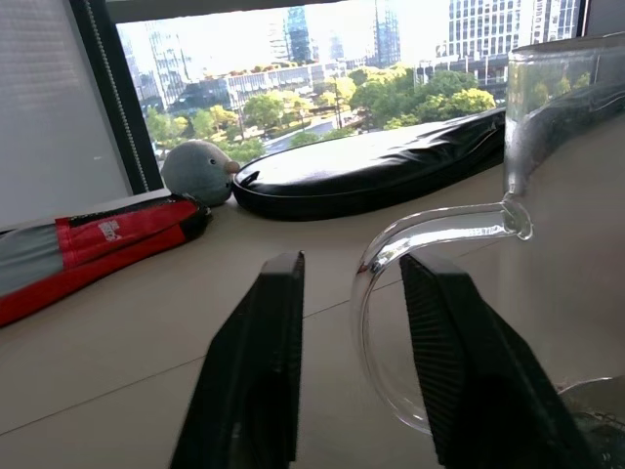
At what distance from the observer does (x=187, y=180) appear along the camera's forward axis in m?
0.383

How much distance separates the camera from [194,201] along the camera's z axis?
14.33 inches

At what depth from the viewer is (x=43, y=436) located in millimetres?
143

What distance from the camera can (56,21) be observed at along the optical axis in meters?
0.591

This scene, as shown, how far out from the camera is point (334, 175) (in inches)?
13.63

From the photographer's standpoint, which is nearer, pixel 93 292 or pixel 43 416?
pixel 43 416

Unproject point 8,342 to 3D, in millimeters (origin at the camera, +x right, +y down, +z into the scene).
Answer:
(-170, 59, 211)

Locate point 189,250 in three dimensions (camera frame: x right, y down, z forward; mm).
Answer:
(-99, 11, 304)

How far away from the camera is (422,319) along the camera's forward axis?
80 millimetres

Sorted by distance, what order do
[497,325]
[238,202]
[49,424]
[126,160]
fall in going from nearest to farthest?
[497,325] < [49,424] < [238,202] < [126,160]

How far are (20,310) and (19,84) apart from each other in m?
0.543

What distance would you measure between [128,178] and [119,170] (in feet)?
0.069

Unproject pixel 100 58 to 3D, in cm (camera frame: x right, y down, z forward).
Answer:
(-34.9, -28.8, 61.7)

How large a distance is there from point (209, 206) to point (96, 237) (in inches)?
4.77

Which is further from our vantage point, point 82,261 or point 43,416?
point 82,261

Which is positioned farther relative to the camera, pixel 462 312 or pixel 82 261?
pixel 82 261

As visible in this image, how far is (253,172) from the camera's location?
1.350 feet

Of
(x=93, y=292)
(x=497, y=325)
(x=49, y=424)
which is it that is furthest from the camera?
(x=93, y=292)

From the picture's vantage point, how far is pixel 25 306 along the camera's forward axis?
24.3 cm

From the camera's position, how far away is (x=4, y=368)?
0.188 meters

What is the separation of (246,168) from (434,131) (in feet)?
0.675

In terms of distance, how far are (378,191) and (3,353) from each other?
270mm

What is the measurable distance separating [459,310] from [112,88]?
2.367 feet
